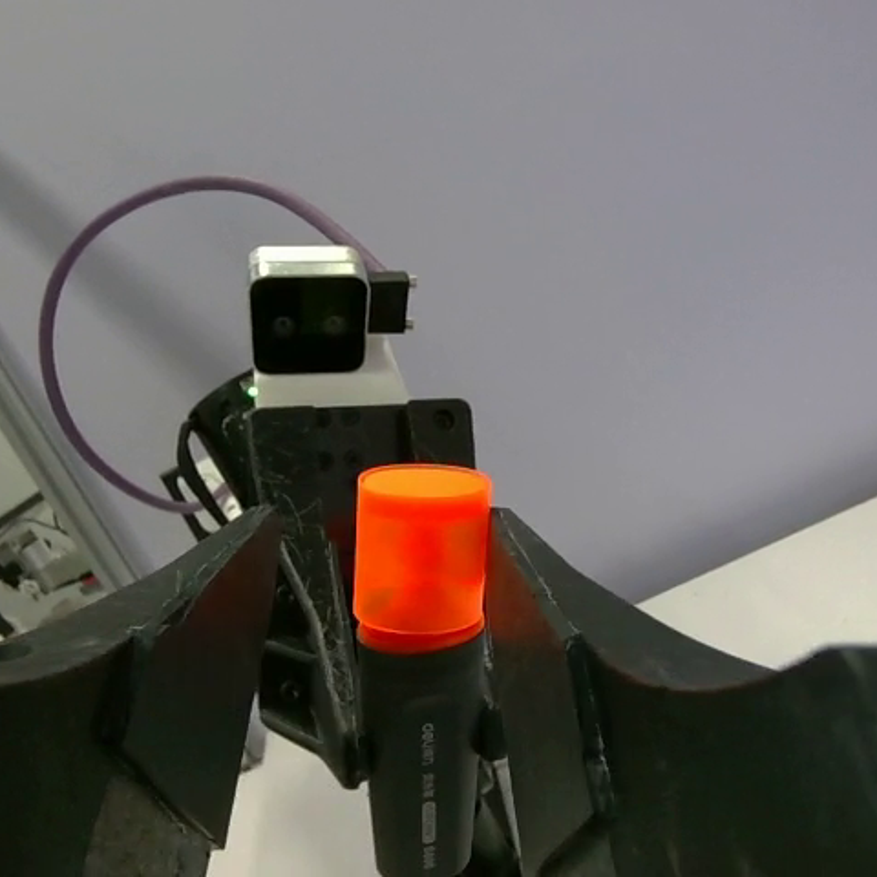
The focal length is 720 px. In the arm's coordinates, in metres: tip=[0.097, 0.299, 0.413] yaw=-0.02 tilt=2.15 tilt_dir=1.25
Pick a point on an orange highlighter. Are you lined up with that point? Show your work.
Orange highlighter: pixel (422, 516)
Where the gripper would land if lowered straight down: (462, 695)
Gap right in the picture ≈ 0.011 m (measured in the arm's xy plane; from this camera angle, the point appears left of the landing spot)
Gap up in the picture ≈ -0.013 m (measured in the arm's xy plane; from this camera angle, the point appears above the landing spot)
Picture right, in the arm's axes = (cos(yaw), sin(yaw)) = (cos(-0.02), sin(-0.02)) = (1.000, -0.020)
Picture up, in the arm's axes = (-sin(yaw), cos(yaw)) = (0.020, 1.000)
Move = gap right · picture right + gap up · picture up = 0.011 · (1.000, -0.020) + (-0.013) · (0.020, 1.000) = (0.011, -0.013) m
Target = tip + move = (0.097, 0.299) + (0.011, -0.013) = (0.108, 0.286) m
Length of the move = √(0.011² + (-0.013)²) = 0.017 m
Lined up (within 0.02 m)? 0.017 < 0.02, so yes
